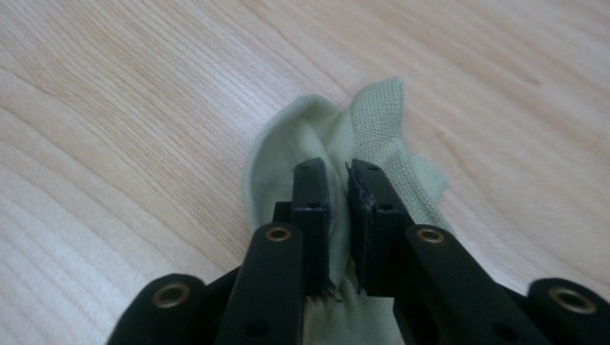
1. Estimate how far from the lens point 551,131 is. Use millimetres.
That's 141 mm.
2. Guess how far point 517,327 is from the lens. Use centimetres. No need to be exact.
Depth: 5 cm.
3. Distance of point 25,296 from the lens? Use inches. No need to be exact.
It's 4 in away.
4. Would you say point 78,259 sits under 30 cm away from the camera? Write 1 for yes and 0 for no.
1
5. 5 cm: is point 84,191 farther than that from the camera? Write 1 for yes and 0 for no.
1
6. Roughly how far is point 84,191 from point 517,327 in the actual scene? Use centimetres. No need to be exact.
Straight line: 13 cm.
